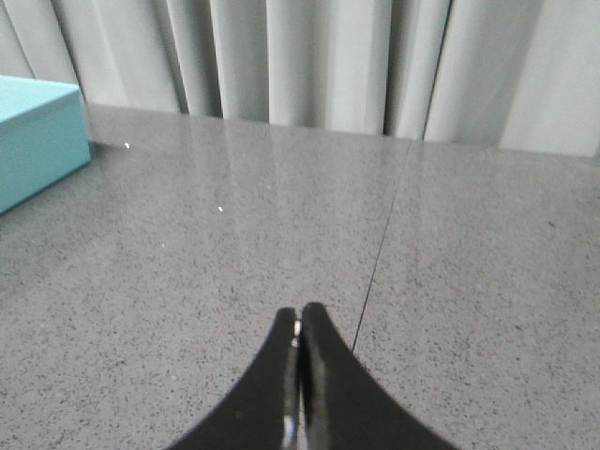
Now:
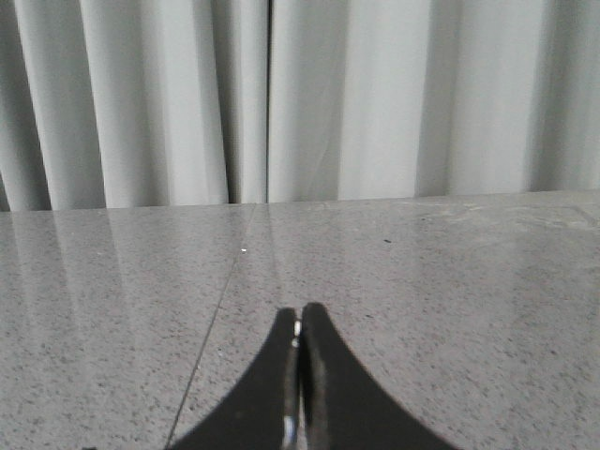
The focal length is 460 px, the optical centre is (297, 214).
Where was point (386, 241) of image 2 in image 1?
[551, 224]
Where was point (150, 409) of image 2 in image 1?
hidden
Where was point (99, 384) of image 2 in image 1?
hidden
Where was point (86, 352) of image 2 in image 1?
[265, 307]
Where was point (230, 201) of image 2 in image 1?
[384, 130]
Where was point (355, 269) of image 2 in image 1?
[511, 259]
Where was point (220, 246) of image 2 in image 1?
[375, 197]
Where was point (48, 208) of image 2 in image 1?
[219, 115]
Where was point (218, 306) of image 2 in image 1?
[372, 278]
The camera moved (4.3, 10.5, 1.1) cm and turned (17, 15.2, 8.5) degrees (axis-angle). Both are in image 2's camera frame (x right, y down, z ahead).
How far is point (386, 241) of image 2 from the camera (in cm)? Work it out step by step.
In image 1: (551, 224)
Lens distortion: small
With the camera's turn undone = (551, 224) rotated by (-17, -15.2, -8.5) degrees = (424, 330)
Shift in y = 330 - 241 = 89 px
Pixels from centre = 330 - 214 = 116 px
Depth = (focal length * move down - pixels from centre * move ahead) / shift = (460 * 10.5 - 116 * 1.1) / 89 = (4830 - 127.6) / 89 = 4702.4 / 89 = 52.8 cm
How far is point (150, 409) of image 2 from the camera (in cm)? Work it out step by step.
In image 1: hidden, so can't triangulate
Depth ~ 27.1 cm
